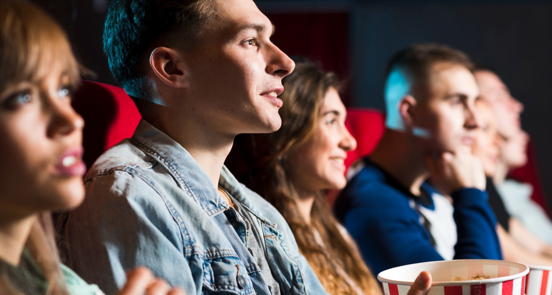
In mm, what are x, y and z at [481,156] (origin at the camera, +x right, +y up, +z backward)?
(736, -33, -1948)

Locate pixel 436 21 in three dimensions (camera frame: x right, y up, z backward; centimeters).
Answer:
(110, 86, -373)

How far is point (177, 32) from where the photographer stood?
2.75 feet

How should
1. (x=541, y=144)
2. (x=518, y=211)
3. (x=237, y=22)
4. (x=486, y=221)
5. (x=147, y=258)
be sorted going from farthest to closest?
1. (x=541, y=144)
2. (x=518, y=211)
3. (x=486, y=221)
4. (x=237, y=22)
5. (x=147, y=258)

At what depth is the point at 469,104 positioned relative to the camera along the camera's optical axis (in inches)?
60.9

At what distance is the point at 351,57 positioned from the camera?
3.79 m

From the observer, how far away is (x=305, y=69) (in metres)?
1.29

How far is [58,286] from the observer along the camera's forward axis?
515mm

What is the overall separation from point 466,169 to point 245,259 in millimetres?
927

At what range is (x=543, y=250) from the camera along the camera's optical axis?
7.07 ft

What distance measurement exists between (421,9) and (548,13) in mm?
816

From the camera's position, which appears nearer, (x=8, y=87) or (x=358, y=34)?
(x=8, y=87)

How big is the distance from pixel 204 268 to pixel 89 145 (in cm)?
35

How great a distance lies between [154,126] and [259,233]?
238 millimetres

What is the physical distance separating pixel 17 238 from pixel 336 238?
0.94 meters

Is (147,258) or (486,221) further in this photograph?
(486,221)

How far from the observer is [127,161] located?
0.73 metres

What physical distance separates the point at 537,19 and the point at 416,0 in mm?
796

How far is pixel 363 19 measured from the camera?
148 inches

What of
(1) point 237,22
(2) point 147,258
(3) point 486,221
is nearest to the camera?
(2) point 147,258

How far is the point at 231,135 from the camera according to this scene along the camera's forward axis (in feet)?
2.82

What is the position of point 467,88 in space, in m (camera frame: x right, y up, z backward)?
(0.55, 0.17, -1.56)

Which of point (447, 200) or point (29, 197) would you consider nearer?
point (29, 197)
